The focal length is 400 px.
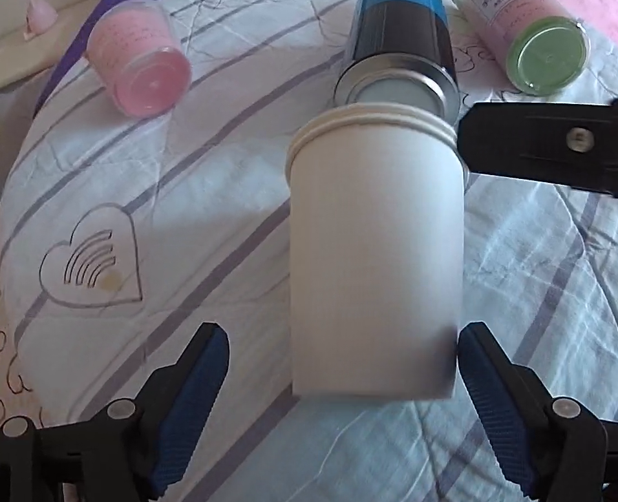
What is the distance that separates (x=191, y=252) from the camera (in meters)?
0.184

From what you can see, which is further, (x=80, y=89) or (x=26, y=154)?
(x=80, y=89)

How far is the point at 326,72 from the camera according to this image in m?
0.250

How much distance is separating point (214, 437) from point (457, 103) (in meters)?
0.188

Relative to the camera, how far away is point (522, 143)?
0.082 meters

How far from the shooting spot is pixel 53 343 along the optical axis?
0.539 ft

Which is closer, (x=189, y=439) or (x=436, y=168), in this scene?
(x=189, y=439)

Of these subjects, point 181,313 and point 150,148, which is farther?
point 150,148

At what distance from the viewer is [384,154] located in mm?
119

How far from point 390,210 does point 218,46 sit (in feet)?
0.797

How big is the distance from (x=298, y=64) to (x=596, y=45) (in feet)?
0.935

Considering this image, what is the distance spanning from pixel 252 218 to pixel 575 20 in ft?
0.773

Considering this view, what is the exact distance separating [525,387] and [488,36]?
24.8 cm

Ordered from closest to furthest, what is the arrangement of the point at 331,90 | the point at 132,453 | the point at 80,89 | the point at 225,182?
the point at 132,453 < the point at 225,182 < the point at 331,90 < the point at 80,89

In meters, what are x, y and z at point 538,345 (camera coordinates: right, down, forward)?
(0.096, 0.042, 0.145)

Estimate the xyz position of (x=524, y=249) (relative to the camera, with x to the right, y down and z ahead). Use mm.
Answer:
(103, 0, 171)

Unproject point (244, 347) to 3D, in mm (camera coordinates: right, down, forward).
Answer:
(-27, 40, 159)

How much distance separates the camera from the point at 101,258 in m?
0.185

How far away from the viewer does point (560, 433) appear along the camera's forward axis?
6.4 cm

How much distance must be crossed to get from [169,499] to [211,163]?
6.64 inches

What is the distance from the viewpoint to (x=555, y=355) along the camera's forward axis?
0.465 ft

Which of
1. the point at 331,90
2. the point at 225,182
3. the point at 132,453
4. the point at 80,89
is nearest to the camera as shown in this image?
the point at 132,453

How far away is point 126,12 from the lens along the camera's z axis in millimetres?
216
